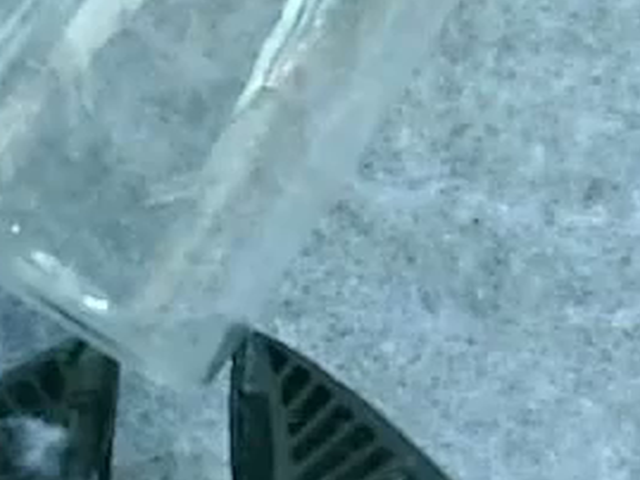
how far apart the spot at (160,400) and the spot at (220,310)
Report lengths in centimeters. 1.3
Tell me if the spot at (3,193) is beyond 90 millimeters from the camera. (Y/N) Y
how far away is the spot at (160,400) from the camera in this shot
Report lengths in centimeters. 13.3
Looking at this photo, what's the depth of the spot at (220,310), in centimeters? 13.4
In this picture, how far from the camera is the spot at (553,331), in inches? 5.7
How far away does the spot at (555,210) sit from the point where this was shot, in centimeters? 14.4
